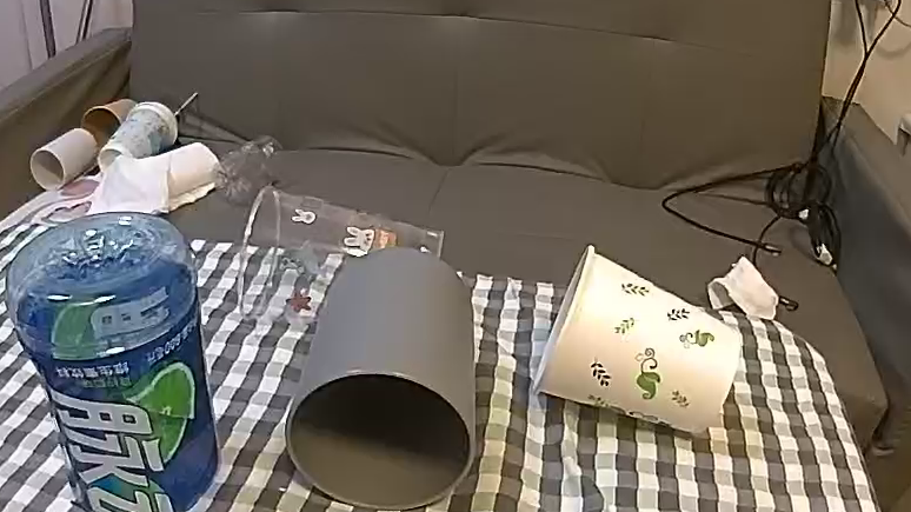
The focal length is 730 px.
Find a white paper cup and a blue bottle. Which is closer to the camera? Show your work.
White paper cup: at (631, 347), depth ≈ 29.2 cm
Blue bottle: at (101, 294), depth ≈ 22.7 cm
Depths: 22.7 < 29.2
Answer: blue bottle
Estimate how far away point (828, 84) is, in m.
0.972
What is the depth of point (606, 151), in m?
1.045
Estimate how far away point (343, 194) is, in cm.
100.5
